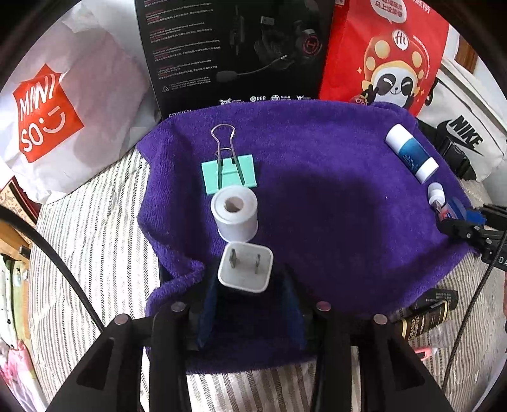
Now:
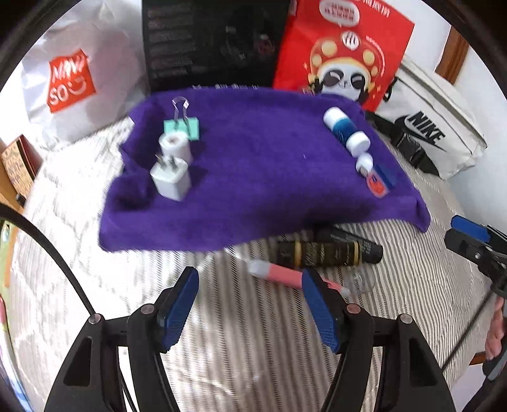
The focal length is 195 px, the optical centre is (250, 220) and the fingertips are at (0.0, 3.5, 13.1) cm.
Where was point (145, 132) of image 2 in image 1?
[176, 185]
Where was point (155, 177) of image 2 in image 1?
[229, 287]
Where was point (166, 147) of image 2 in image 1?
[224, 220]
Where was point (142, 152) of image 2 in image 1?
[183, 228]
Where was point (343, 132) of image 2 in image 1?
[413, 159]
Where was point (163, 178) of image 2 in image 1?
[243, 287]
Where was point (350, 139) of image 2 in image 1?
[422, 167]
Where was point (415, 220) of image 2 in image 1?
[474, 248]
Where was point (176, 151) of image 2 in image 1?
[242, 225]
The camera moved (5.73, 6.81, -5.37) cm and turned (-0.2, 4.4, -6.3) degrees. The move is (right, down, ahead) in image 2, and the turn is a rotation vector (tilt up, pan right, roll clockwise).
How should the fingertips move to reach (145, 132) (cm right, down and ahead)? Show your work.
Same point in image 1: (176, 185)
Lens distortion: too large to triangulate
Estimated depth ≈ 18.1 cm
Right of the camera ≈ -11.8 cm
Down from the camera ≈ -9.9 cm
From the fingertips = (right, down, depth) - fingertips = (-11.8, -9.9, 18.1) - (0.0, 3.5, 13.1) = (-11.8, -13.4, 5.0) cm
Would the fingertips close on that exact spot? no
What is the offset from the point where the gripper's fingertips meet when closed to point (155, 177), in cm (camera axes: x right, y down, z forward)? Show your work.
Same point in image 1: (229, 287)
Lens distortion: large, but it mostly cancels out here
Corrected for the turn = (229, 287) rotated by (0.2, -4.4, 6.3) degrees = (206, 284)
Disparity in y = 284 - 177 = 107 px
Pixels from centre = 284 - 220 = 64 px
Depth = (focal length · move down - pixels from centre · move ahead) / disparity = (195 · 6.81 - 64 · (-5.37)) / 107 = (1327.95 - (-343.68)) / 107 = 1671.63 / 107 = 15.6 cm
Right of the camera ≈ -8.4 cm
Down from the camera ≈ -3.8 cm
From the fingertips = (right, down, depth) - fingertips = (-8.4, -3.8, 15.6) - (0.0, 3.5, 13.1) = (-8.4, -7.3, 2.5) cm
Would the fingertips close on that exact spot? no
